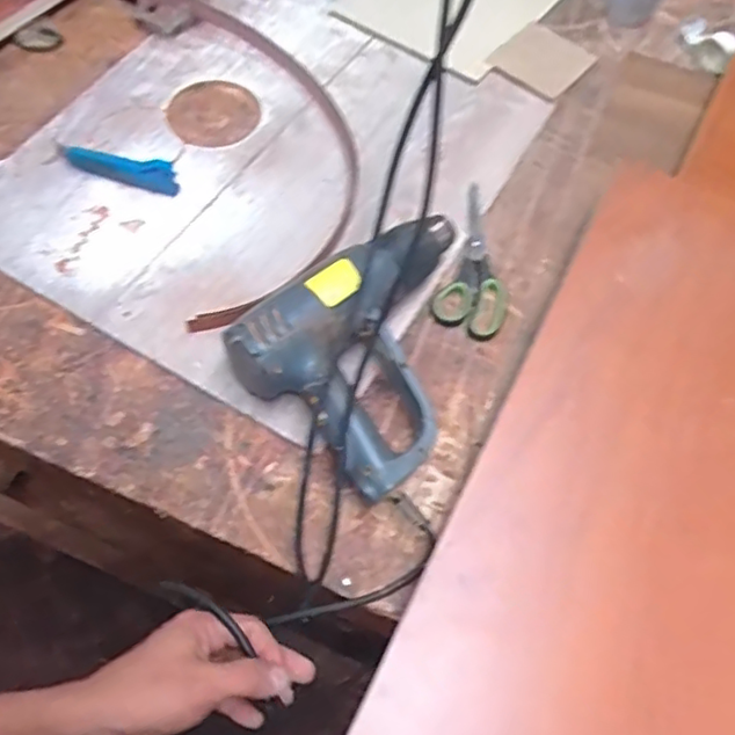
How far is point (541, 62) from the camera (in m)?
0.832
